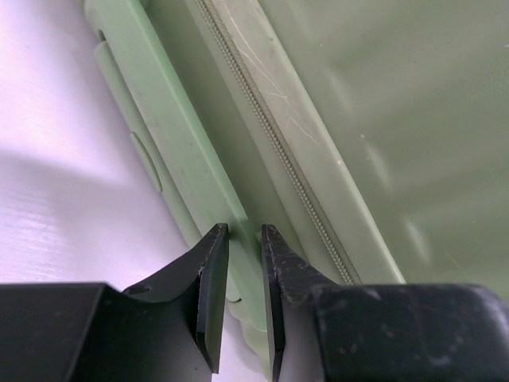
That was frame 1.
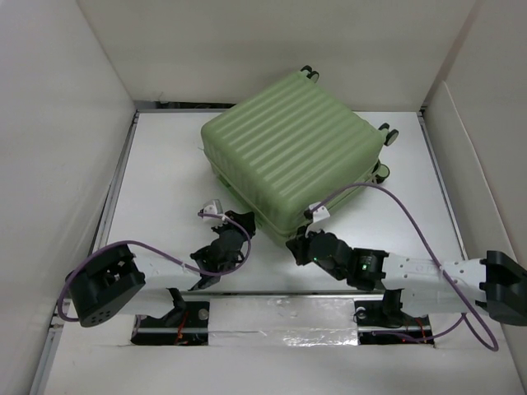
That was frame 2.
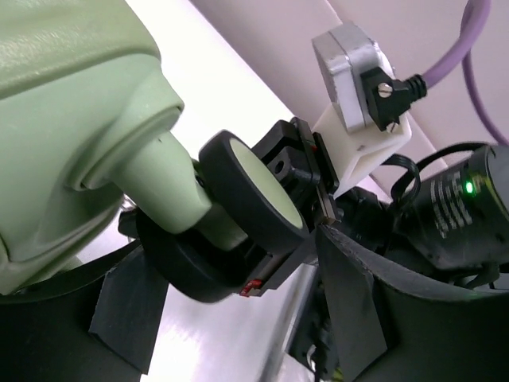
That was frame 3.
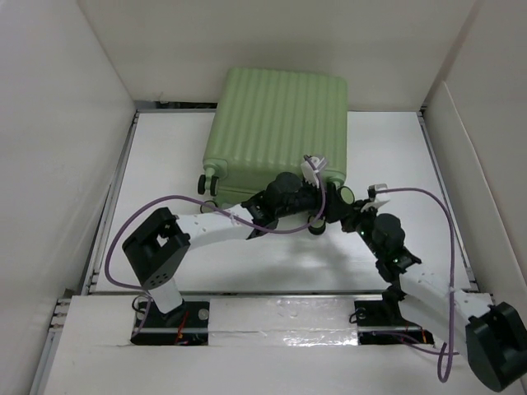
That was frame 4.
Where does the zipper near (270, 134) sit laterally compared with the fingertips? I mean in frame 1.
My estimate is 0.013 meters right.
